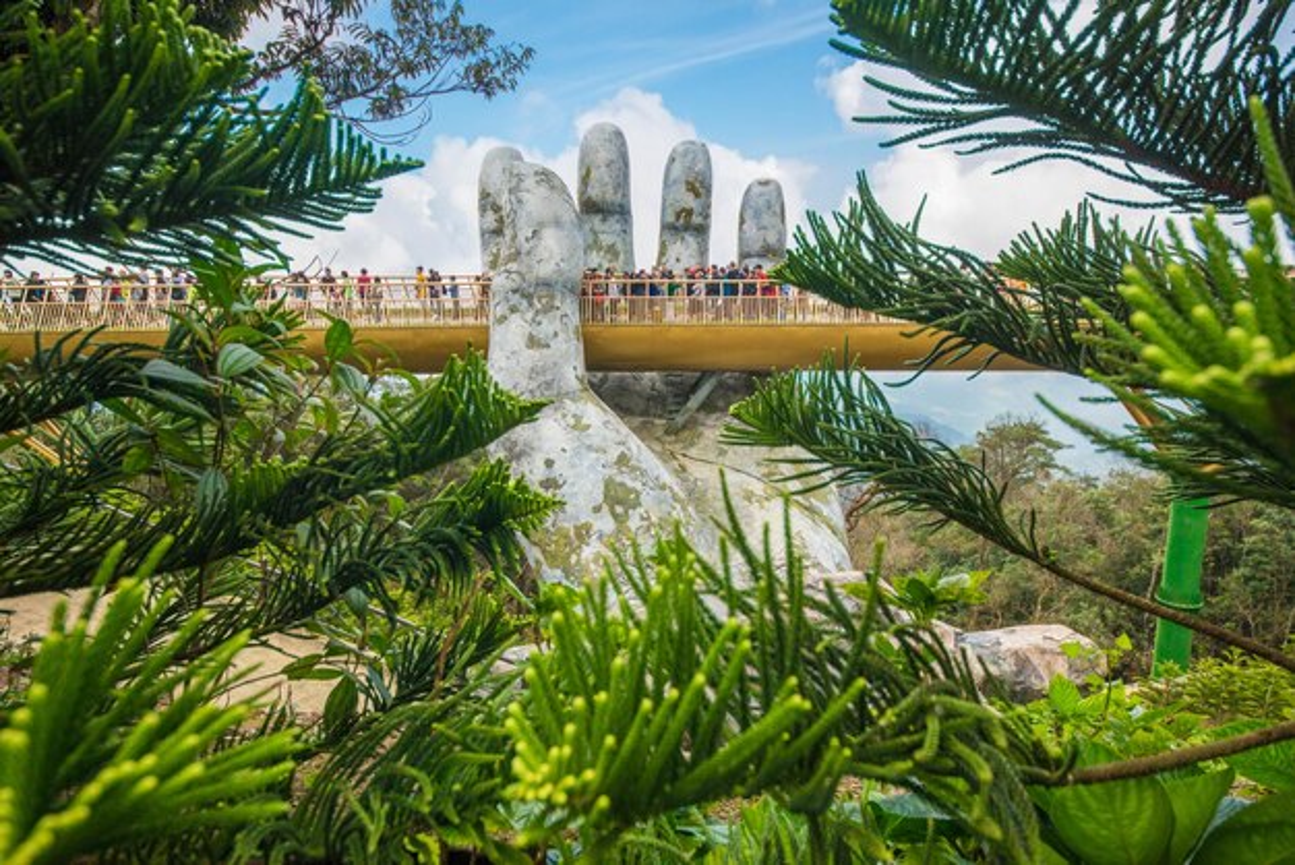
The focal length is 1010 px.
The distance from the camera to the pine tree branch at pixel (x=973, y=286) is 2.54 m.
